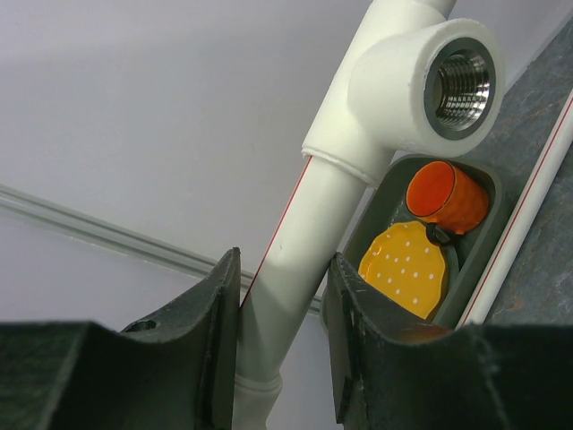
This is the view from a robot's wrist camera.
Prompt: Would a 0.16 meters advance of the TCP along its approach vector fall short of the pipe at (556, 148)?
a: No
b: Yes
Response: b

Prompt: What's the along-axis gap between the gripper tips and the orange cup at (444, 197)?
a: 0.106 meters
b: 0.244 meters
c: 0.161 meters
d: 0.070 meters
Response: b

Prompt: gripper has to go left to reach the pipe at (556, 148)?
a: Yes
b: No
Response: b

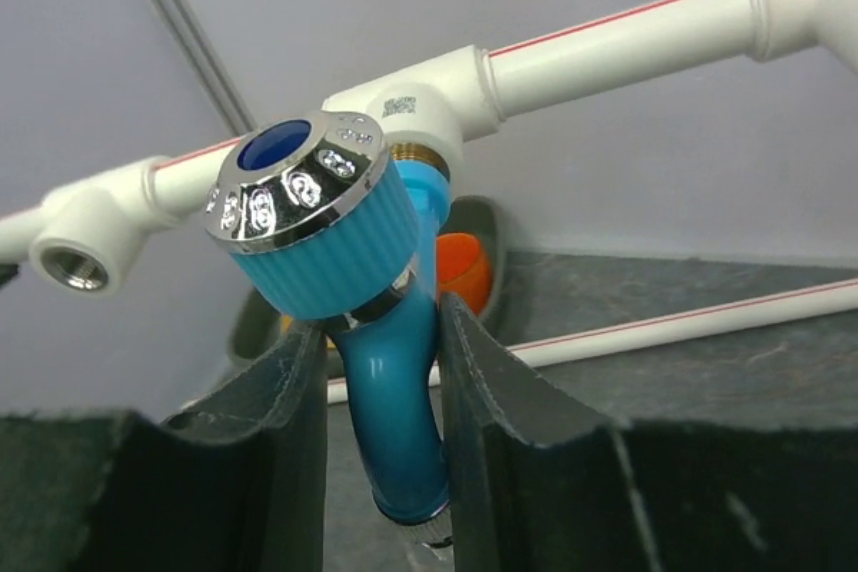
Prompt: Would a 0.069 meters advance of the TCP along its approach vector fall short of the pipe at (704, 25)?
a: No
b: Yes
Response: b

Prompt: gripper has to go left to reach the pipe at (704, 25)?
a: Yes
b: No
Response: b

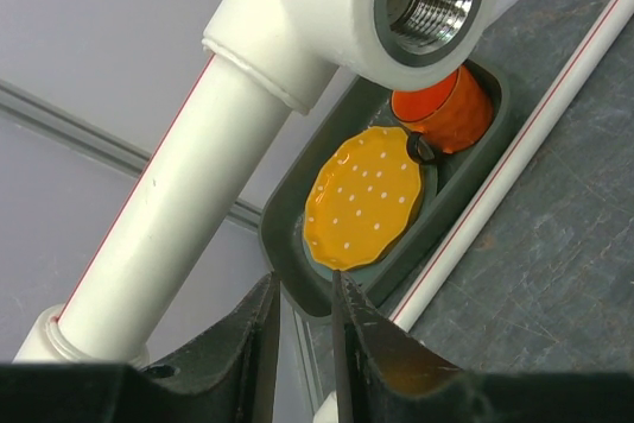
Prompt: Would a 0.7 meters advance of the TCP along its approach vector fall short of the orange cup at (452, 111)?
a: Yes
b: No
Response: b

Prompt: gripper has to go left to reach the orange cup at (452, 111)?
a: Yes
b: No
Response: b

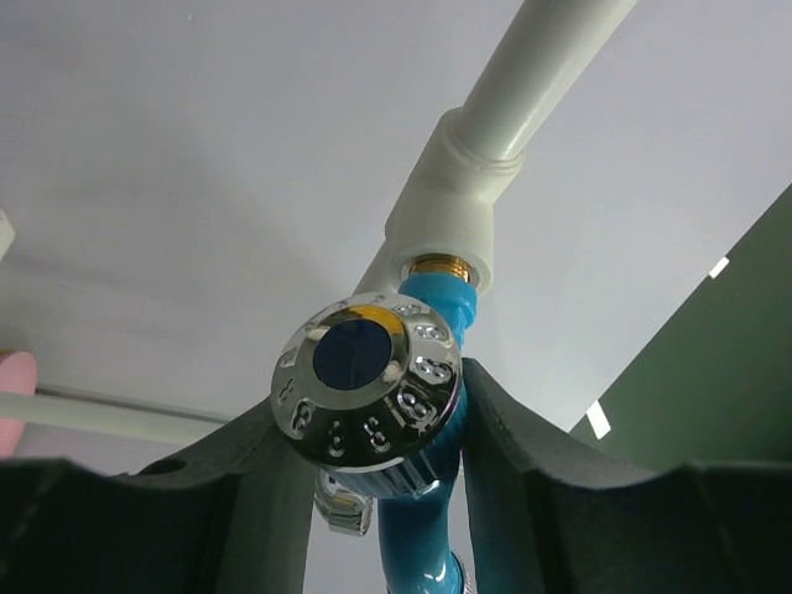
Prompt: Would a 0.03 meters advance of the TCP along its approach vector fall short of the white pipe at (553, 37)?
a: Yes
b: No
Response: a

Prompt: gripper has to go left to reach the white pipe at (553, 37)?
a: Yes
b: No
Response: b

